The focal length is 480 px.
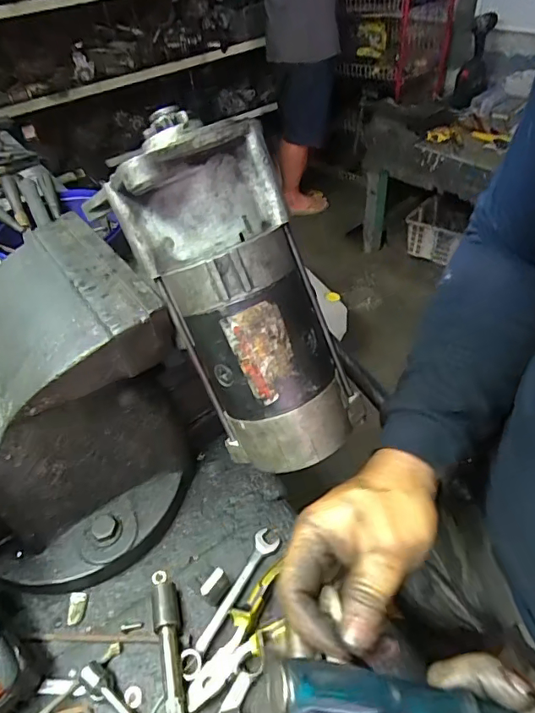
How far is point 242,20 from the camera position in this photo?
226.0cm

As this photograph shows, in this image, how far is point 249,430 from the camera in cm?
30.7

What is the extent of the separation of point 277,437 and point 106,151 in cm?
230.8

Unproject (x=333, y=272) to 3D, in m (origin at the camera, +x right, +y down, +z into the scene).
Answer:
(0.285, -0.370, 2.098)

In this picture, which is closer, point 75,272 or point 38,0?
point 75,272

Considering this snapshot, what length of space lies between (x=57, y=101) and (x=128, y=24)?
1.605ft

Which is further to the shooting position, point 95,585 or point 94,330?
point 95,585

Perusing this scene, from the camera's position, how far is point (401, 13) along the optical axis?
2147mm

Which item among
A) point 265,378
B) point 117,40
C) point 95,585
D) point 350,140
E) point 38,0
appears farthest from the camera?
point 350,140

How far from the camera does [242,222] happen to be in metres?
0.286

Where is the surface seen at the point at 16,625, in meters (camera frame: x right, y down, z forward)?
(-0.242, 0.258, 0.461)

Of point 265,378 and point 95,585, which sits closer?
point 265,378

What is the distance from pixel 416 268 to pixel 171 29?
155.6 cm

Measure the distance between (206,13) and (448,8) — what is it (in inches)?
44.33

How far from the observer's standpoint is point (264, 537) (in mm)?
509

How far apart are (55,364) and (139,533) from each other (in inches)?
8.72

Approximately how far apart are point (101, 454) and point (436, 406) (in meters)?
0.305

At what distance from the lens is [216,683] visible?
1.360 feet

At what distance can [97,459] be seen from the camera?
45.8 cm

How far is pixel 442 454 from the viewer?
342mm

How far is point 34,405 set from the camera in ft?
1.171

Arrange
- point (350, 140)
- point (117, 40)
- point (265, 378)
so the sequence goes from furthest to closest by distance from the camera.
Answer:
point (350, 140) → point (117, 40) → point (265, 378)

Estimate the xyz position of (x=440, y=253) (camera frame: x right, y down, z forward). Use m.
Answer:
(0.737, -0.446, 2.076)
